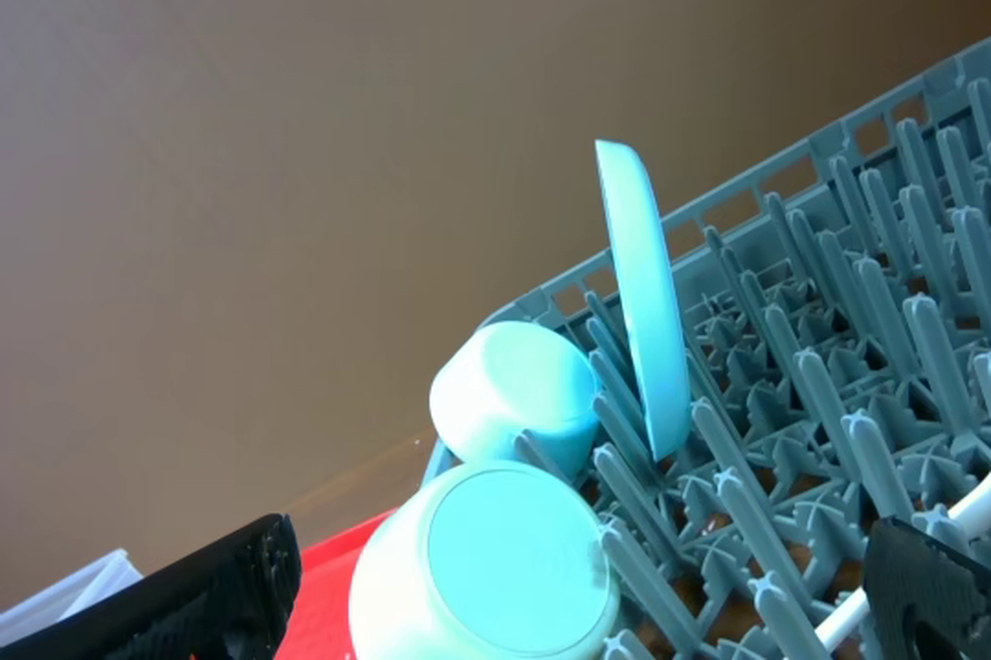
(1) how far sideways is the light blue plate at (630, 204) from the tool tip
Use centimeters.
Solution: 2.2cm right.
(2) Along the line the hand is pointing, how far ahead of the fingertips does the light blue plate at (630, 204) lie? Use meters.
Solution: Approximately 0.209m.
